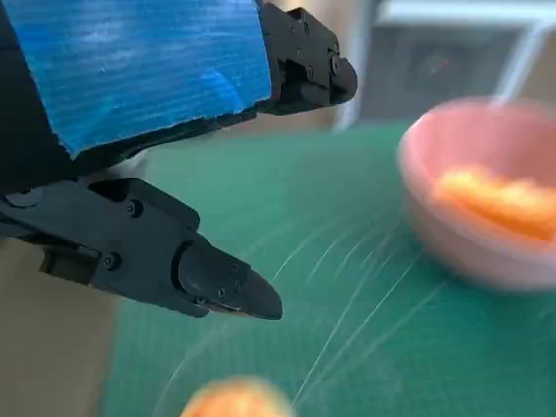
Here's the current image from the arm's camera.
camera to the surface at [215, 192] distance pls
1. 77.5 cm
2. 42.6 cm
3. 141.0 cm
2. 42.6 cm
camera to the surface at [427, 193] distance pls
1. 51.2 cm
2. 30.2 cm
2. 30.2 cm
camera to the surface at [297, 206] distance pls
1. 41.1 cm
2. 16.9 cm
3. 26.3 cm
1. 41.1 cm
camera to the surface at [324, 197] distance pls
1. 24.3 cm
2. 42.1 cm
2. 42.1 cm
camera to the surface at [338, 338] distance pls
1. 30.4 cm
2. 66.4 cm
1. 30.4 cm
